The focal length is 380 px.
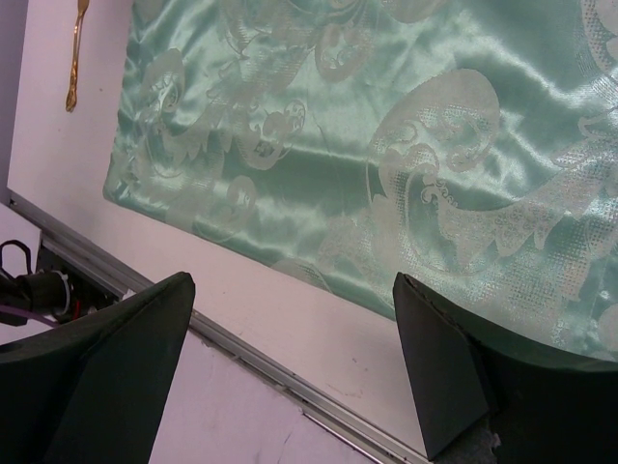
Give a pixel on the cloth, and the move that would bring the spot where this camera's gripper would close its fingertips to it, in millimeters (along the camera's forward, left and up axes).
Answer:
(386, 145), offset (156, -69, 91)

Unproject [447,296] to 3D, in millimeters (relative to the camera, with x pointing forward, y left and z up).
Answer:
(285, -104, -44)

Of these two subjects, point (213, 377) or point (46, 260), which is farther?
point (46, 260)

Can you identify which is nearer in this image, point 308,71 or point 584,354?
point 584,354

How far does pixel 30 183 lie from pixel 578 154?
2.468 feet

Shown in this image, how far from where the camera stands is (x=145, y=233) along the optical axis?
18.55 inches

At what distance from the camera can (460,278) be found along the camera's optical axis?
0.280 metres

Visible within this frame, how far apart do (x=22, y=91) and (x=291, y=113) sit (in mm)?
562

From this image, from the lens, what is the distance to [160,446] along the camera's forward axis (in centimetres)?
46.6

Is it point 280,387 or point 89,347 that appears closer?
point 89,347

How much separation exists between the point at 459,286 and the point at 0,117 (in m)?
0.805

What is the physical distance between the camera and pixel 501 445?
0.071 metres

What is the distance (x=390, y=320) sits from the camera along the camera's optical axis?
31.0cm

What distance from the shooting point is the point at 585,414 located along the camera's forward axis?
0.052m

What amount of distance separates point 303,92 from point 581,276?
26.1 cm

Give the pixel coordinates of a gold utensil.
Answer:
(75, 53)

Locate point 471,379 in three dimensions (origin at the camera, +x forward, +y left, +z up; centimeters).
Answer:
(8.0, -3.5, -3.0)

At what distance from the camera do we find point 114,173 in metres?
0.499

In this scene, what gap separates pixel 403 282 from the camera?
0.137 m
